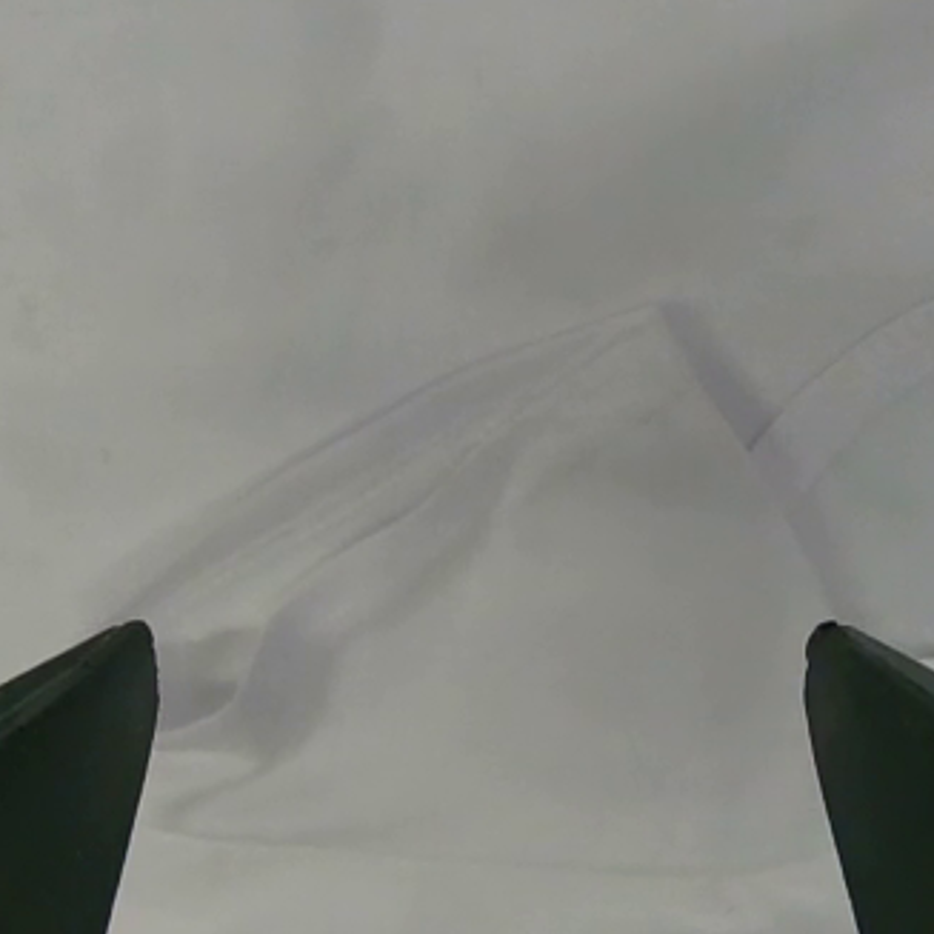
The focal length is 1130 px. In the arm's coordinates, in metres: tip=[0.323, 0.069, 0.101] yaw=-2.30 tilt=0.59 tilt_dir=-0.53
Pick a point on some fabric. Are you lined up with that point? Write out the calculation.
Fabric: at (29, 172)
Spot straight below the gripper: (540, 474)
Offset right in the image ≈ -0.104 m
Offset up in the image ≈ 0.061 m
Image right, in the arm's axes = (cos(yaw), sin(yaw)) = (cos(-2.30), sin(-2.30)) = (-0.666, -0.746)
Image up, in the arm's axes = (-sin(yaw), cos(yaw)) = (0.746, -0.666)
Move = offset right × image right + offset up × image up = -0.104 × (-0.666, -0.746) + 0.061 × (0.746, -0.666) = (0.115, 0.037) m
Goal = tip + move = (0.323, 0.069) + (0.115, 0.037) = (0.438, 0.106) m
Length of the move = √(0.115² + 0.037²) = 0.121 m
Lined up (within 0.02 m)? 0.121 ≥ 0.02, so no
